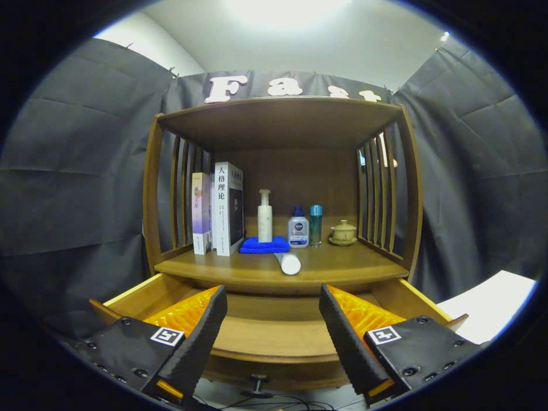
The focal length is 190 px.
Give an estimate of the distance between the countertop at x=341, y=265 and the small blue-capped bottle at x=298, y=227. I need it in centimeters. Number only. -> 19.9
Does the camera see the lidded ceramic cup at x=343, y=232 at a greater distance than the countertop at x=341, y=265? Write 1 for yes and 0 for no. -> 1
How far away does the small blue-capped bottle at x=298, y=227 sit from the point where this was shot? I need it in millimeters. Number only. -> 542
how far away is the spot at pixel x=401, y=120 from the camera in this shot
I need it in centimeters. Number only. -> 30.3
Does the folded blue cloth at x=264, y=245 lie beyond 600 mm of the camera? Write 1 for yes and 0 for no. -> 0
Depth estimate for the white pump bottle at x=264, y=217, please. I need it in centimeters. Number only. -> 55.8
